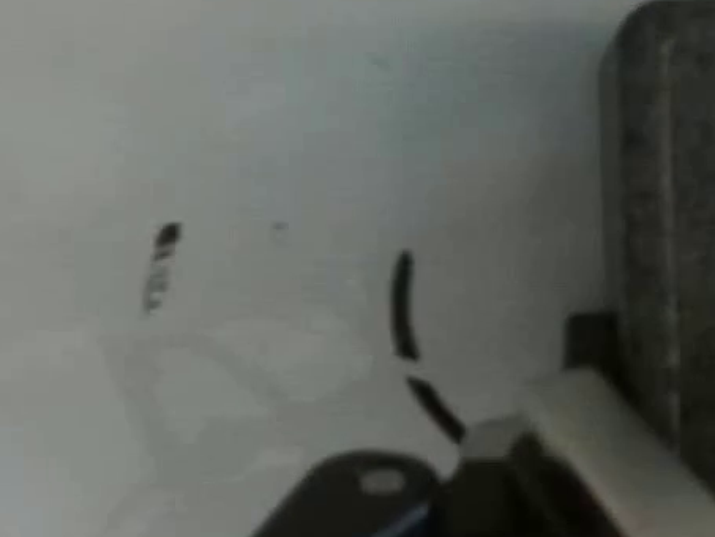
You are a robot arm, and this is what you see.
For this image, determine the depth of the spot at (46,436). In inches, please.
7.1 inches

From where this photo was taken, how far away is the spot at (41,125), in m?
0.174 meters

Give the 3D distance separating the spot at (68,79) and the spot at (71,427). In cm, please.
5.0 centimeters

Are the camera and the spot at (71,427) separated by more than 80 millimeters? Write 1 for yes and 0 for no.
1

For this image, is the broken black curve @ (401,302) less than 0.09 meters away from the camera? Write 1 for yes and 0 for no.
0

